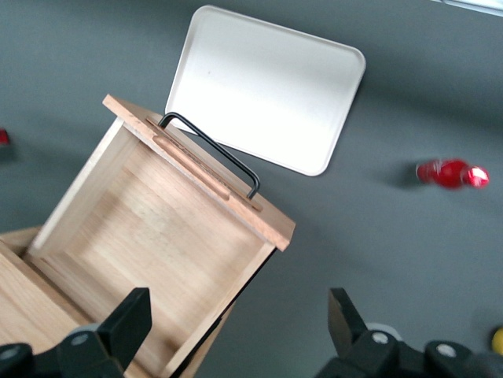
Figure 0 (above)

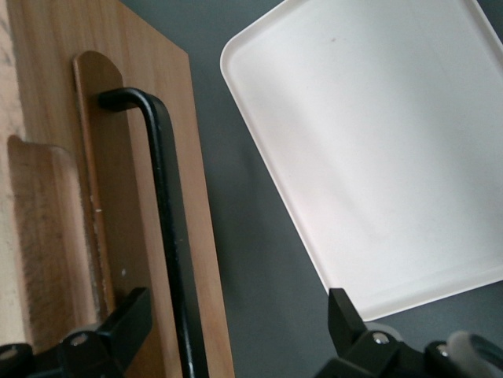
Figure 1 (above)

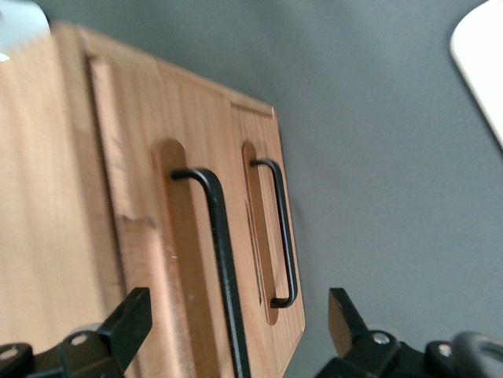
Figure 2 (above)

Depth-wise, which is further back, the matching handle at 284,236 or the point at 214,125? matching handle at 284,236
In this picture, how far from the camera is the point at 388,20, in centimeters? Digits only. 38.4
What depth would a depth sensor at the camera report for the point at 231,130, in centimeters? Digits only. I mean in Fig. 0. 67.0
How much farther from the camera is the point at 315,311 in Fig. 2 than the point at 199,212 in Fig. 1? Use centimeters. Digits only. 23.6
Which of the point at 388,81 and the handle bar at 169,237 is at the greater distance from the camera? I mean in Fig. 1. point at 388,81
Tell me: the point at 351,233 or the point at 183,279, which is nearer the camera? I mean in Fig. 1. point at 183,279
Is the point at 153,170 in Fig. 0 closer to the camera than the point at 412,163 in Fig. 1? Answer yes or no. no
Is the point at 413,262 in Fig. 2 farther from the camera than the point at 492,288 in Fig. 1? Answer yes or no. yes
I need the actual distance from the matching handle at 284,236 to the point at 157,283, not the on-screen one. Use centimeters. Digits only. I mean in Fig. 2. 19.1
